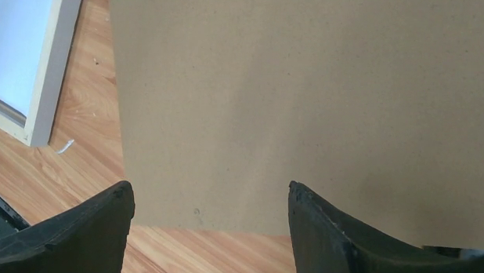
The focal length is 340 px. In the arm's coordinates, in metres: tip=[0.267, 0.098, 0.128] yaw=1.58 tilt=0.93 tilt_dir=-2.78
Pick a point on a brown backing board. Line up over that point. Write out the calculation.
Brown backing board: pixel (353, 80)
Spot straight below the gripper: (266, 174)
Gap right in the picture ≈ 0.056 m
Gap up in the picture ≈ 0.057 m
Picture right, in the arm's axes = (cos(yaw), sin(yaw)) = (cos(1.58), sin(1.58)) = (-0.009, 1.000)
Picture up, in the arm's axes = (-sin(yaw), cos(yaw)) = (-1.000, -0.009)
Move = gap right × picture right + gap up × picture up = 0.056 × (-0.009, 1.000) + 0.057 × (-1.000, -0.009) = (-0.058, 0.055) m
Target = tip + move = (0.267, 0.098) + (-0.058, 0.055) = (0.209, 0.153) m
Length of the move = √((-0.058)² + 0.055²) = 0.080 m
Lined up already (within 0.02 m)? 0.080 ≥ 0.02, so no
